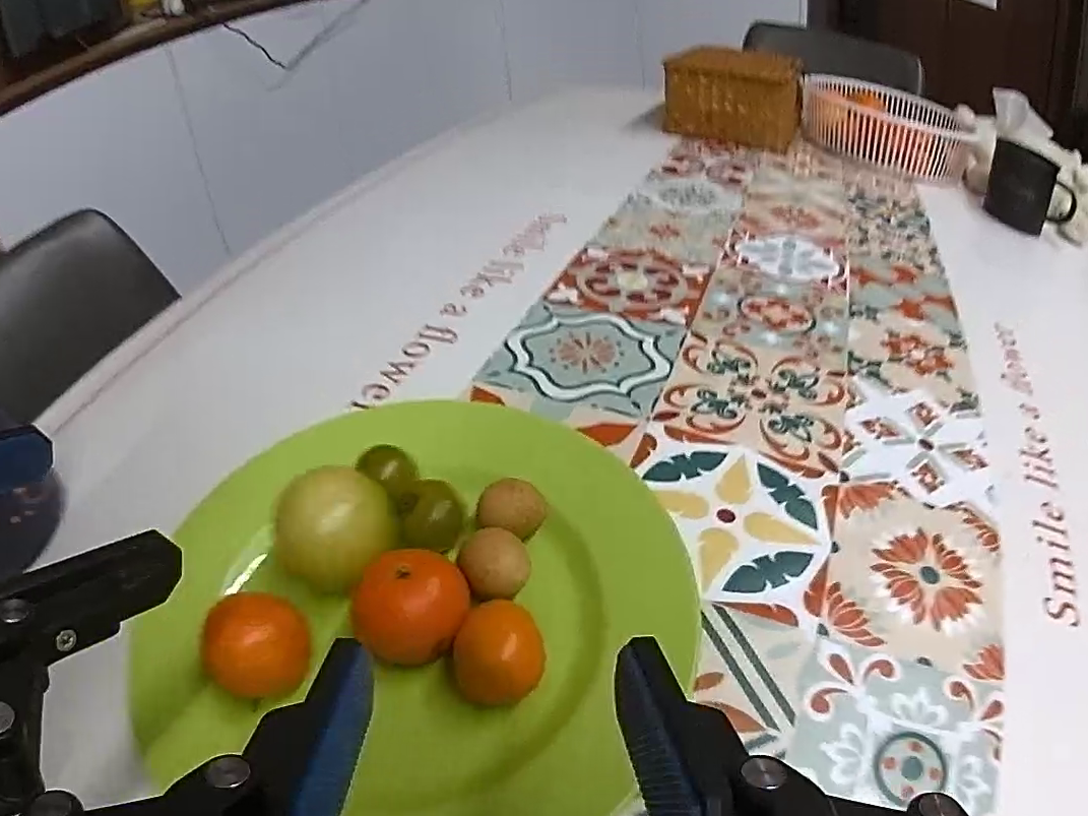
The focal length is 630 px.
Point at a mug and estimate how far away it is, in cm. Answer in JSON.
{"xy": [2, 535], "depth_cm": 25.1}
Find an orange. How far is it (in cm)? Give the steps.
Location: (408, 608)
Endpoints: (361, 578), (455, 631)
Size in pixels = sqrt((455 - 361)^2 + (631 - 578)^2) = 108 px
Real size ≈ 3.7 cm
Distance from the camera = focal length * real size / size in pixels = 630 * 3.7 / 108 = 21.6 cm
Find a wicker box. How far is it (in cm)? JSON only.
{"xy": [724, 93], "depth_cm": 58.3}
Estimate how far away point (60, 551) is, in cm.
28.0
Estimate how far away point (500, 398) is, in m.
0.325
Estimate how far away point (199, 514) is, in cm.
25.8
